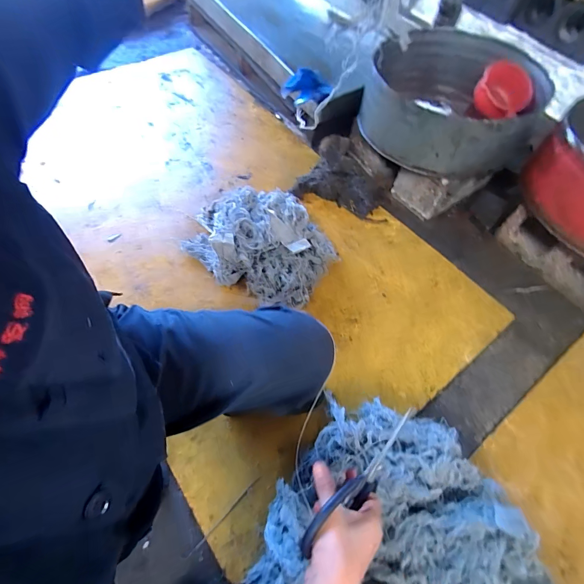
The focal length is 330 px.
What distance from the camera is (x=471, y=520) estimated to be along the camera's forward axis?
1.935 feet

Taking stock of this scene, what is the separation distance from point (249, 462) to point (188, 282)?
533 mm

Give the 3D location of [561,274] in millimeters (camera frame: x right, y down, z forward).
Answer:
(864, -57, 1046)

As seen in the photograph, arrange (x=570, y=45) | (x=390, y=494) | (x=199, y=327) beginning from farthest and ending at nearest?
(x=570, y=45)
(x=390, y=494)
(x=199, y=327)

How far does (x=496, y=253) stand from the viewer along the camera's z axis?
1.11 metres

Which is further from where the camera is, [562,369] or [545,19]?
[545,19]

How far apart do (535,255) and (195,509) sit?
1239 mm

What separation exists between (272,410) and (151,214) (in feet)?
2.57

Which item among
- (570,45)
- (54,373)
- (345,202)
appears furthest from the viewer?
(570,45)

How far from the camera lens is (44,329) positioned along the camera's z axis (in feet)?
0.65

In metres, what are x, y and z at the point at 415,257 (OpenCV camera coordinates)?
(0.408, -0.114, 1.078)

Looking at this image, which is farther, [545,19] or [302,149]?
[545,19]

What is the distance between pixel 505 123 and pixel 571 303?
0.59 metres

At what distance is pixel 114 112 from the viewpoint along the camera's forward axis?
1441 millimetres

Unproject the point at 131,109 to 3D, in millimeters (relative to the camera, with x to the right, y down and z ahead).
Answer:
(-711, -805, 1439)

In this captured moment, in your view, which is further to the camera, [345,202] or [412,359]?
[345,202]

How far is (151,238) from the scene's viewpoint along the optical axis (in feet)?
3.54

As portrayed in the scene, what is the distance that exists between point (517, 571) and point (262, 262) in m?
0.85

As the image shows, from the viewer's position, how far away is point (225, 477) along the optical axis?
0.75 meters

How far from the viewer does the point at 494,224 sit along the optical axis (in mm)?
1140

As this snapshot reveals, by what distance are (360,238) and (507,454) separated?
73.0 cm

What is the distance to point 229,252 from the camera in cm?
94.3

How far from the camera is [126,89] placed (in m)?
1.49
